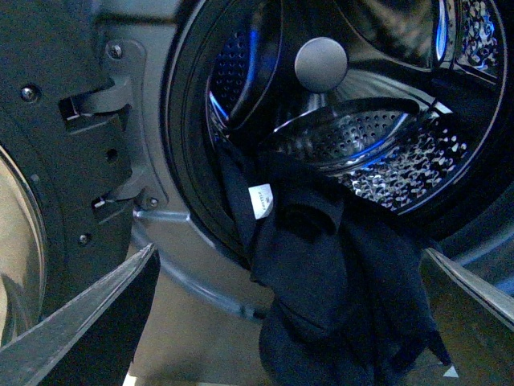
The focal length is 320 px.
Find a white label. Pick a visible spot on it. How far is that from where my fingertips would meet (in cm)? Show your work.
Where the fingertips would meet: at (289, 256), depth ≈ 10.2 cm
White label: at (259, 201), depth ≈ 35.6 cm
Forward = object depth - fingertip depth = 35.6 - 10.2 = 25.4 cm
Right of the fingertips ≈ -0.7 cm
Down from the fingertips ≈ -1.4 cm
Distance = √(forward² + right² + down²) = √(25.4² + (-0.7)² + (-1.4)²) = 25.4 cm
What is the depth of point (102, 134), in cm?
24.4
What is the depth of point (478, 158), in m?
0.36
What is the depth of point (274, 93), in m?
0.71
